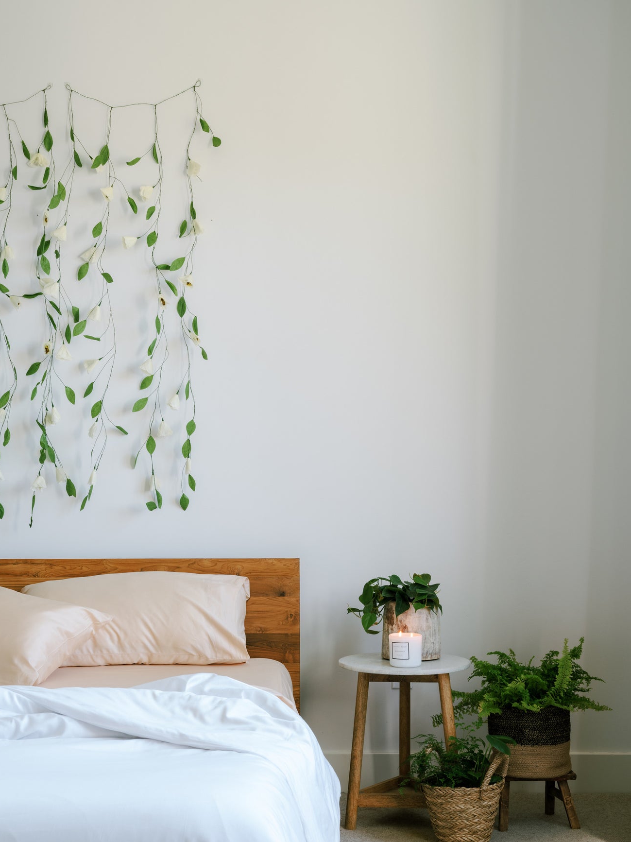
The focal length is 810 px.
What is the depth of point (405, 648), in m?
2.361
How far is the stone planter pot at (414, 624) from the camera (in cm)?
247.5
